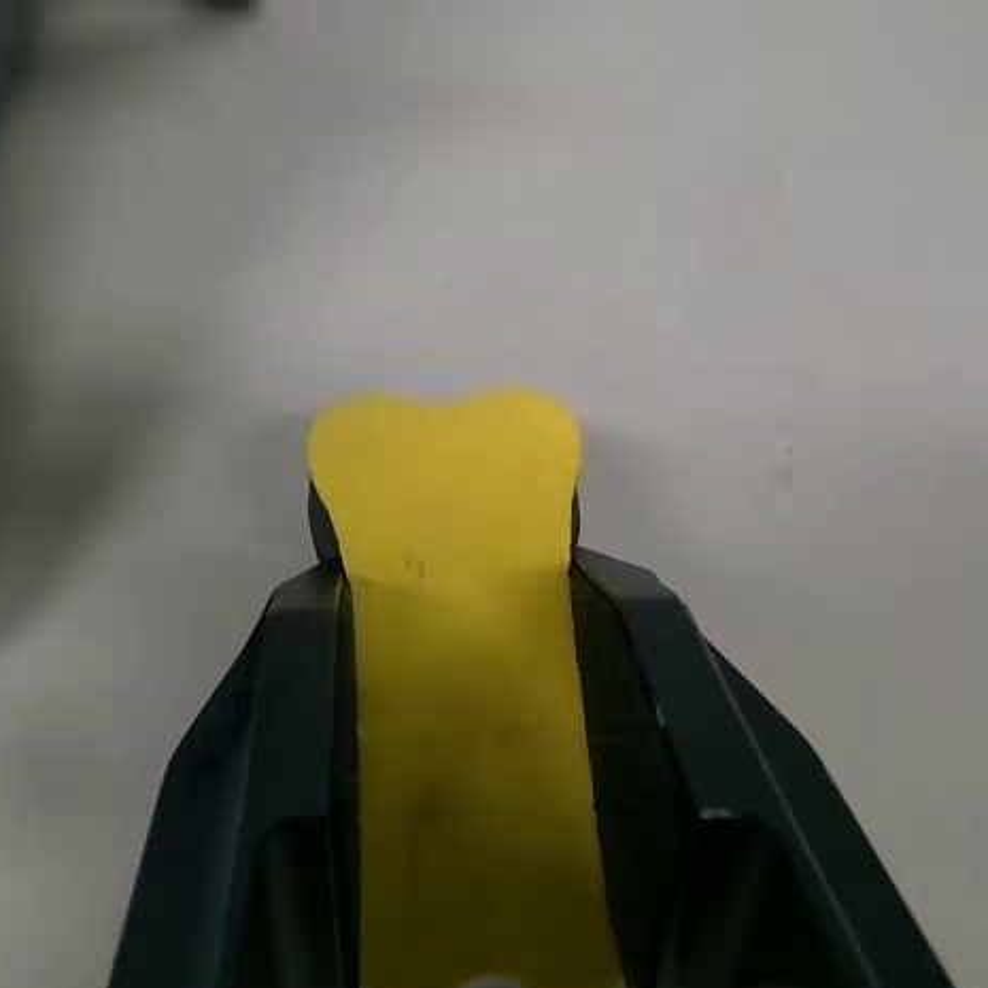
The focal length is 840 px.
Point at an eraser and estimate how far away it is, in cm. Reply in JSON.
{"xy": [447, 702], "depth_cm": 8.7}
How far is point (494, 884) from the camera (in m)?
0.08
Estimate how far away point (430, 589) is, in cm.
9.2
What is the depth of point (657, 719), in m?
0.07
